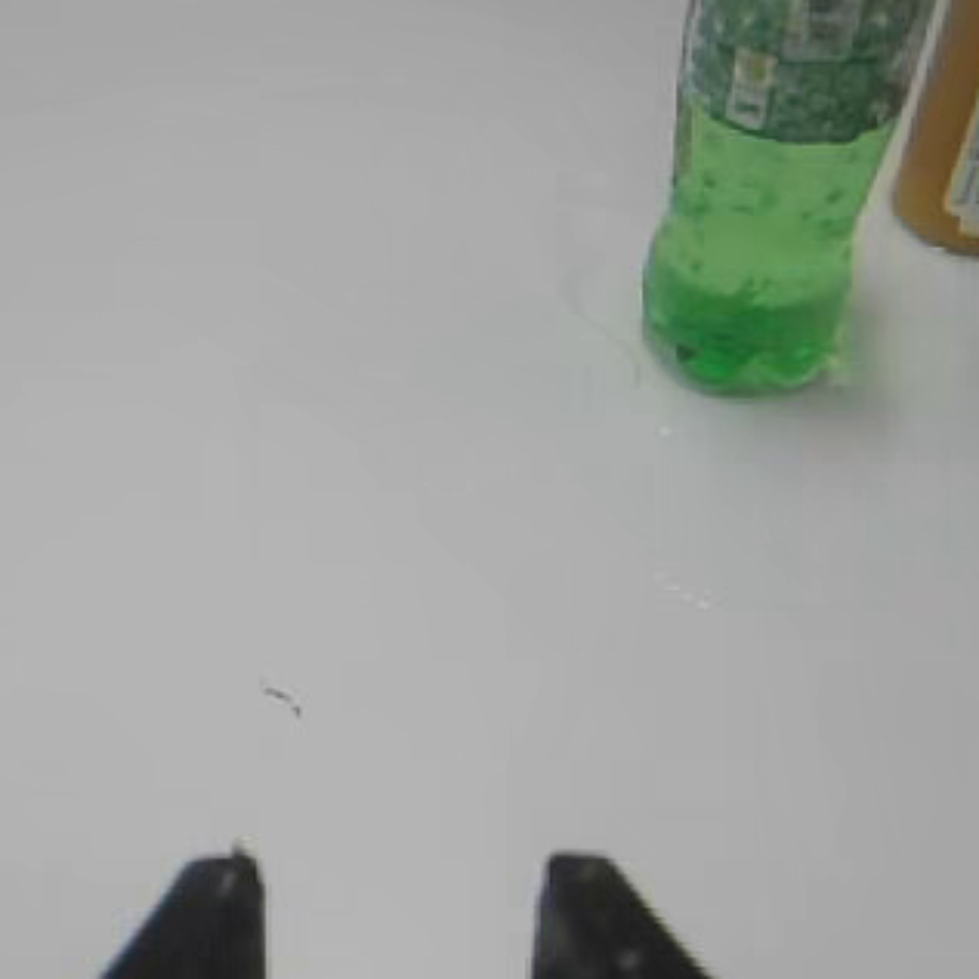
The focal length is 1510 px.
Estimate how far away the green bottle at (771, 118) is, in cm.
38.4
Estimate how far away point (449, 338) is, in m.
0.489
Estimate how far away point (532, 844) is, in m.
0.375
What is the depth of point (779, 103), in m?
0.381
